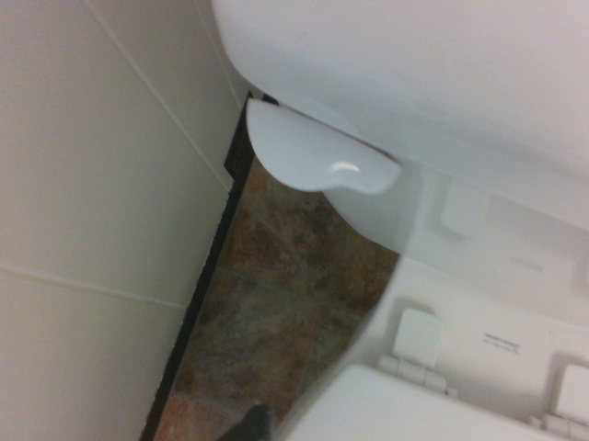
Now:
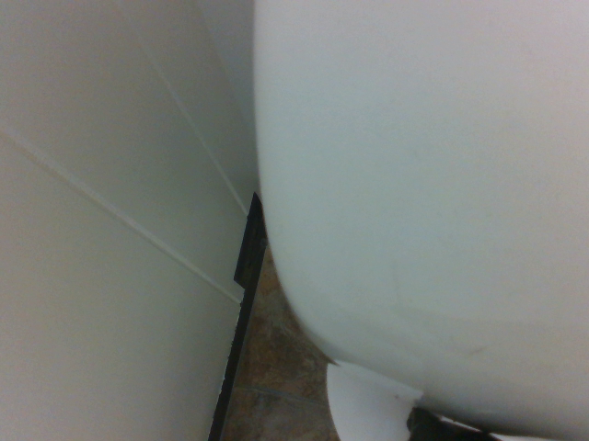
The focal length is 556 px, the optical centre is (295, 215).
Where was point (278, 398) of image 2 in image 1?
[254, 281]
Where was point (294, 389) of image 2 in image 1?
[269, 275]
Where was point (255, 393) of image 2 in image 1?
[235, 276]
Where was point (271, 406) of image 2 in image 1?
[247, 288]
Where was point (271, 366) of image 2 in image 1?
[251, 254]
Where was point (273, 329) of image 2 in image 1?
[257, 224]
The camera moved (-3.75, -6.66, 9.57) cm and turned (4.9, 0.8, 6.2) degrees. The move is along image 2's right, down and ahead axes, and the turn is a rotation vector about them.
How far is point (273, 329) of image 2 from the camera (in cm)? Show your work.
Match in image 1: (257, 224)
Lens distortion: small
With the camera's turn undone = (257, 224) rotated by (-4.9, -0.8, -6.2) degrees = (253, 276)
Parallax in y = 276 - 329 = -53 px
Pixels from centre = 276 - 215 = 61 px
Depth = (focal length * move down - pixels from centre * move ahead) / parallax = (556 * (-6.66) - 61 * 9.57) / (-53) = (-3702.96 - 583.77) / (-53) = -4286.73 / (-53) = 80.9 cm
